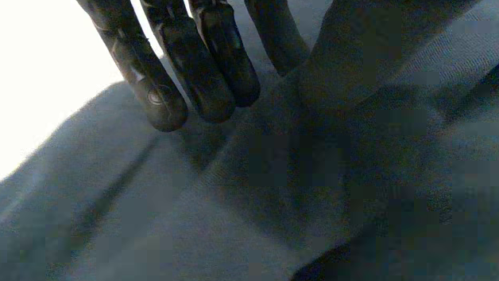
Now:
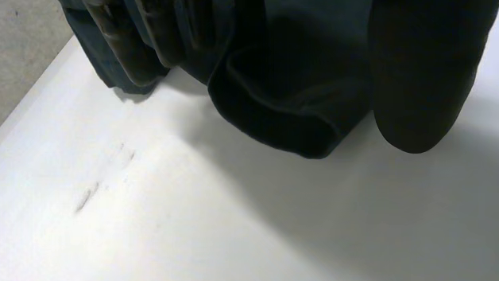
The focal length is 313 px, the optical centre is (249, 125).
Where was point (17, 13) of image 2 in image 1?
out of view
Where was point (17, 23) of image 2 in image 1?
out of view
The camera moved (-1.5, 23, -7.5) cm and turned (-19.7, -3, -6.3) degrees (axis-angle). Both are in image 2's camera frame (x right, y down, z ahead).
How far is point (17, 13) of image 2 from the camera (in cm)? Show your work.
In image 1: out of view, so can't triangulate
Estimated depth ≈ 62.1 cm
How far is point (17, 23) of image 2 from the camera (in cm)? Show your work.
In image 1: out of view, so can't triangulate
Estimated depth ≈ 62.7 cm
